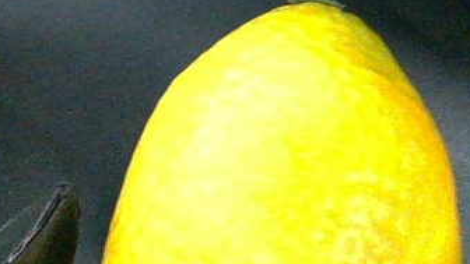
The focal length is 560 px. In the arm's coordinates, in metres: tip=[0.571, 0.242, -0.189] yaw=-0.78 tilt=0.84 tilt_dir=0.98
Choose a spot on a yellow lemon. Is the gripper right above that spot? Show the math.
Yellow lemon: at (283, 214)
Spot straight below the gripper: (297, 206)
Error right in the image ≈ 0.002 m
Error up in the image ≈ -0.004 m
Image right, in the arm's axes = (cos(yaw), sin(yaw)) = (cos(-0.78), sin(-0.78)) = (0.711, -0.703)
Image up, in the arm's axes = (-sin(yaw), cos(yaw)) = (0.703, 0.711)
Move = error right × image right + error up × image up = 0.002 × (0.711, -0.703) + (-0.004) × (0.703, 0.711) = (-0.001, -0.004) m
New position = tip + move = (0.571, 0.242) + (-0.001, -0.004) = (0.570, 0.238) m
Distance to move = √((-0.001)² + (-0.004)²) = 0.004 m
Lined up (within 0.02 m)? 0.004 < 0.02, so yes
